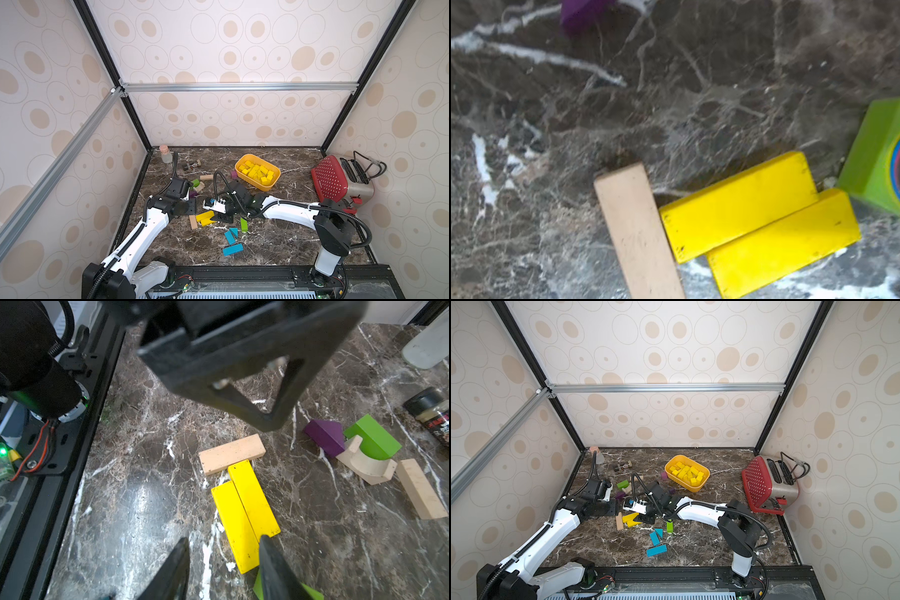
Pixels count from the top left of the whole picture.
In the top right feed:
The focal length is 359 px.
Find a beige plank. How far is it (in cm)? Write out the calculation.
Location: (641, 250)
Opposite edges: (618, 259), (668, 242)
Span in pixels = sqrt((668 - 618)^2 + (259 - 242)^2) = 53 px
Physical span ≈ 3.0 cm
Depth = focal length * physical span / span in pixels = 359 * 3.0 / 53 = 20.3 cm
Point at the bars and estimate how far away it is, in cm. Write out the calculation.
Location: (737, 205)
Opposite edges: (667, 237), (810, 173)
Span in pixels = sqrt((810 - 667)^2 + (237 - 173)^2) = 157 px
Physical span ≈ 9.0 cm
Depth = focal length * physical span / span in pixels = 359 * 9.0 / 157 = 20.6 cm
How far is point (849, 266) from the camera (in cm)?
22.7
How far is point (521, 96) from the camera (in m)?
0.21
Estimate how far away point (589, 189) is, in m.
0.21
